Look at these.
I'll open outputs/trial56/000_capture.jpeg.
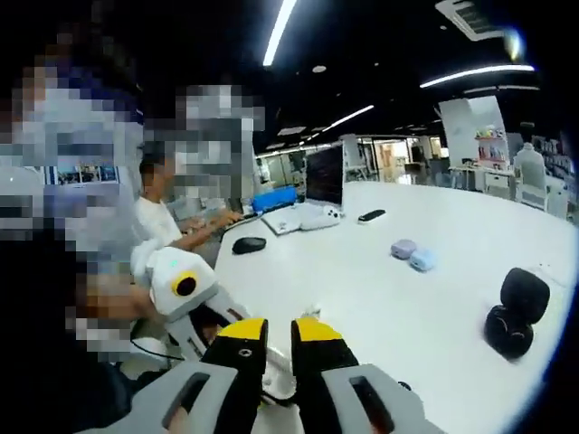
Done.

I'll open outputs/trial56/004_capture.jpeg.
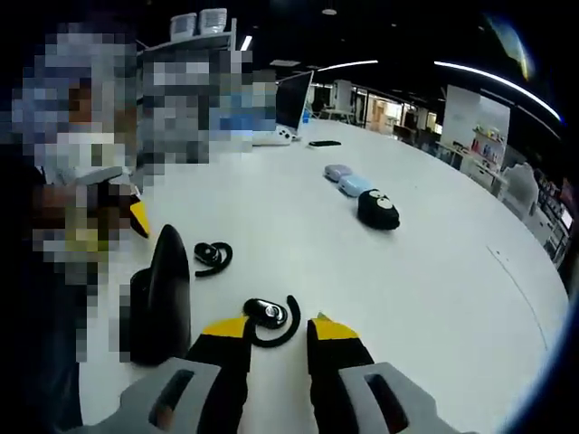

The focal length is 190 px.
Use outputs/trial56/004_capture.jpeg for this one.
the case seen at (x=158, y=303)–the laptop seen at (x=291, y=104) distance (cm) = 73.4
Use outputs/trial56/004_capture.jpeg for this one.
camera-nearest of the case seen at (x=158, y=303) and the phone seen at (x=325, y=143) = case
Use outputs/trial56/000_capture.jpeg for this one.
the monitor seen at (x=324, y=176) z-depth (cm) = 73.7
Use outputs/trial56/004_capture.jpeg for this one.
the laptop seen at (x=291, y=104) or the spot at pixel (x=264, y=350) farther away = laptop seen at (x=291, y=104)
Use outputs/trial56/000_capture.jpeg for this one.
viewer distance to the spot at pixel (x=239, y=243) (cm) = 51.9
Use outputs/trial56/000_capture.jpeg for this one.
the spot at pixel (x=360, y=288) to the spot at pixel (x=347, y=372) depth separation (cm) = 22.0
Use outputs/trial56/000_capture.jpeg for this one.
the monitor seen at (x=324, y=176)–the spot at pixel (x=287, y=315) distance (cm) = 60.7
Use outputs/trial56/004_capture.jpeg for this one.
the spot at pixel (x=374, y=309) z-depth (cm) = 13.7
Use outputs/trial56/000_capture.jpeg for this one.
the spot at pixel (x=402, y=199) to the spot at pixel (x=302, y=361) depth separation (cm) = 64.6
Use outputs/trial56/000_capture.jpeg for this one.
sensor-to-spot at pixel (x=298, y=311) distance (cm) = 25.8
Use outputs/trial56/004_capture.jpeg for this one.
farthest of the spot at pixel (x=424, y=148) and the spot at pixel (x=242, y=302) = spot at pixel (x=424, y=148)
